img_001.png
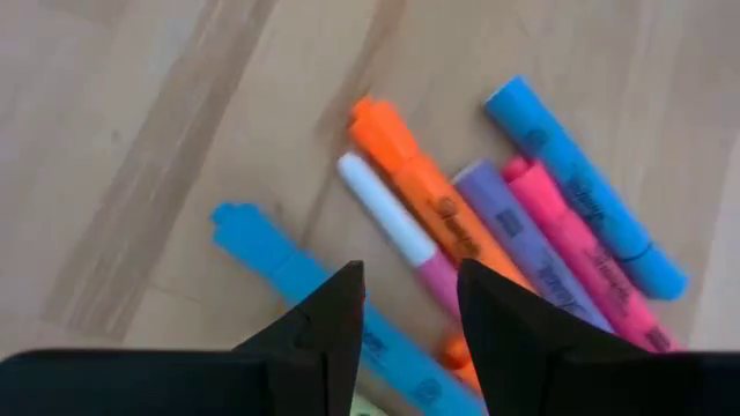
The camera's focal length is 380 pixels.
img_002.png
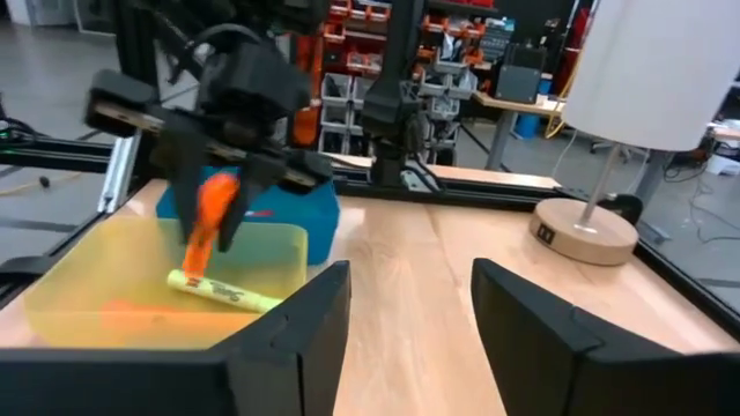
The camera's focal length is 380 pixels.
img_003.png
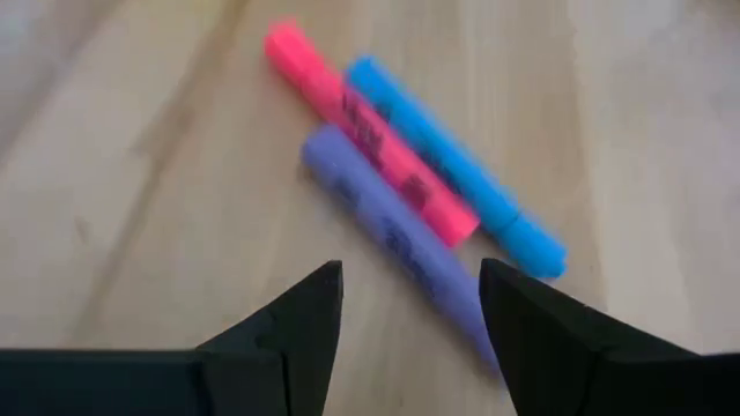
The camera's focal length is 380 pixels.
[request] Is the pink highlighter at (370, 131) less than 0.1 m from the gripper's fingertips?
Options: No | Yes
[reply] Yes
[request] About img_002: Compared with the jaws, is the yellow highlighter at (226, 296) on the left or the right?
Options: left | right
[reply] left
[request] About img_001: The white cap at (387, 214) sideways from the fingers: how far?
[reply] 0.005 m to the left.
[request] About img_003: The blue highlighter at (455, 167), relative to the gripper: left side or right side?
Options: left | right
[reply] right
